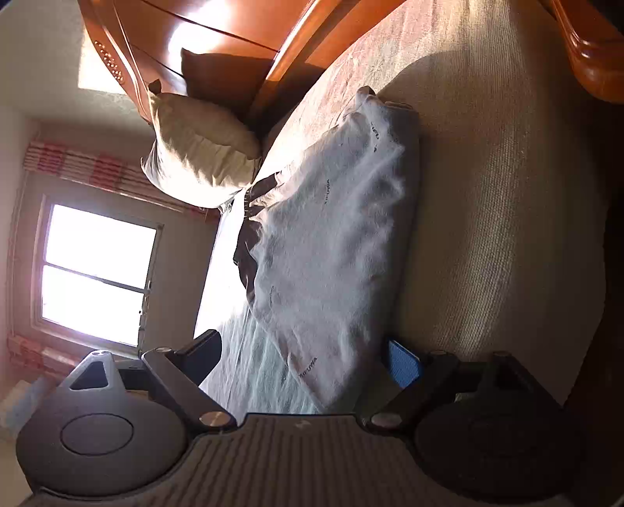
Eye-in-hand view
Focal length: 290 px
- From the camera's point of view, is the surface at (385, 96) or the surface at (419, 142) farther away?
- It would be the surface at (385, 96).
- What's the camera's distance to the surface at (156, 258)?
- Roughly 248.1 cm.
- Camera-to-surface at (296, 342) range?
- 22.3 cm from the camera.
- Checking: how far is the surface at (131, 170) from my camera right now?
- The surface at (131, 170) sits about 214.9 cm away.
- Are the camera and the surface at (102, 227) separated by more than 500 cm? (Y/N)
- N
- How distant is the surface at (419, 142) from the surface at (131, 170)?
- It comes to 267.3 cm.
